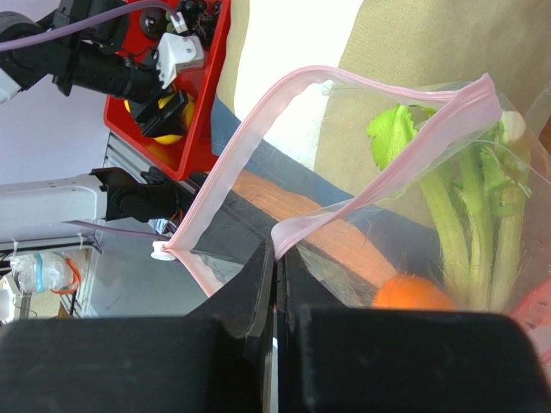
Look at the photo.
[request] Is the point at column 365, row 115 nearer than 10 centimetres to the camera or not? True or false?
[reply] false
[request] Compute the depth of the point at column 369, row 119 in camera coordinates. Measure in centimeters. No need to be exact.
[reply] 28 centimetres
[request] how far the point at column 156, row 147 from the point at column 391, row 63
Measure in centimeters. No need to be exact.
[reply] 48 centimetres
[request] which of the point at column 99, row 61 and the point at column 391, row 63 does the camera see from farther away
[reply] the point at column 99, row 61
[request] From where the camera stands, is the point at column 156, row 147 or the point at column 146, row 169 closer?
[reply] the point at column 156, row 147
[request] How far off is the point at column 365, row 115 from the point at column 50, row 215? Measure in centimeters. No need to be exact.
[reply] 47 centimetres
